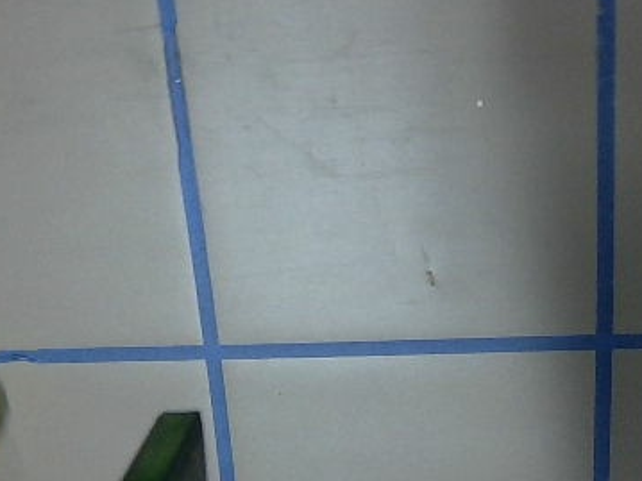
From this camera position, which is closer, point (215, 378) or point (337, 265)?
point (337, 265)

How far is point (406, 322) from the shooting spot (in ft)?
1.652

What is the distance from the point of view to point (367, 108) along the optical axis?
1.533 feet

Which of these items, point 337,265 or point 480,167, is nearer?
point 480,167

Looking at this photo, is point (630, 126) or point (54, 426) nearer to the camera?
point (630, 126)

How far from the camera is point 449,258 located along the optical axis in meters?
0.488

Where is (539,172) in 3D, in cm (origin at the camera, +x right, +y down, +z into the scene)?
(12.3, -3.9, 46.5)

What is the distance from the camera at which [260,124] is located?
1.571 ft

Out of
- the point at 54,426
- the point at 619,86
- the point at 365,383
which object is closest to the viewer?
the point at 619,86

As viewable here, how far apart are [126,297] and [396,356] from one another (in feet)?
0.553

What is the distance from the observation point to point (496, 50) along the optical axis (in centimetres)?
44.8

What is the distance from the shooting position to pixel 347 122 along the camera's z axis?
471 mm

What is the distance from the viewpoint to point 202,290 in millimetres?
515

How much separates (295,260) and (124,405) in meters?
0.151

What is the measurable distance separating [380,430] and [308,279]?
108 millimetres

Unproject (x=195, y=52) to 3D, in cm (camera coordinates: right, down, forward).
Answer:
(-6.9, -10.5, 47.1)

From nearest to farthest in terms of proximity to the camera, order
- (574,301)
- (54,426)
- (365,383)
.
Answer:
(574,301)
(365,383)
(54,426)

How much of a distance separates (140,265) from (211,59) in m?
0.133

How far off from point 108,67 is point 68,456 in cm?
25.7

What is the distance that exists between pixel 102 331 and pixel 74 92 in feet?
0.486

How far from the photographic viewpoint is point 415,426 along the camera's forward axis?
524mm

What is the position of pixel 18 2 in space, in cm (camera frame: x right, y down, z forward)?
(-16.7, -13.2, 47.7)

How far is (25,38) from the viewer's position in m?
0.482
